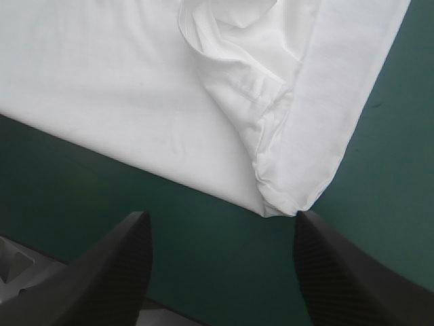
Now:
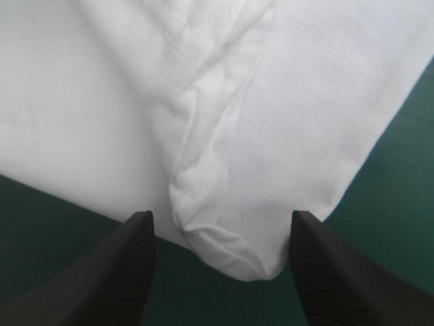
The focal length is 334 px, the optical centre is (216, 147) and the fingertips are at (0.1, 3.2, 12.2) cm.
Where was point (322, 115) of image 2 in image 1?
[321, 134]
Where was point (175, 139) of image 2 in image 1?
[255, 140]
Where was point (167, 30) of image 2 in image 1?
[252, 98]
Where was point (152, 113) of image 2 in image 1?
[244, 132]
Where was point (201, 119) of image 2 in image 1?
[266, 131]
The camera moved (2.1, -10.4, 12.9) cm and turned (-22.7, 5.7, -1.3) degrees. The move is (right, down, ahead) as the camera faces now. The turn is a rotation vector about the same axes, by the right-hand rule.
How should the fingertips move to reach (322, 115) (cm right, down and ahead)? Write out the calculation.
In image 1: (321, 134)
Lens distortion: small
Corrected for the turn = (321, 134) rotated by (22.7, -5.7, 1.3) degrees = (295, -4)
Disparity in y = -4 − 115 = -119 px
Pixels from centre = -4 − 147 = -151 px
Depth = (focal length × move down − pixels from centre × move ahead) / disparity = (334 × (-10.4) − (-151) × 12.9) / (-119) = (-3473.6 − (-1947.9)) / (-119) = -1525.7 / (-119) = 12.8 cm
Right of the camera = (x − centre x) × depth / focal length = (322 − 216) × 12.8 / 334 = 4.1 cm
Down from the camera = (y − centre y) × depth / focal length = (115 − 147) × 12.8 / 334 = -1.2 cm
Offset = (right, down, depth) − fingertips = (4.1, -1.2, 12.8) − (0.1, 3.2, 12.2) = (4.0, -4.4, 0.6) cm
Between the fingers? no
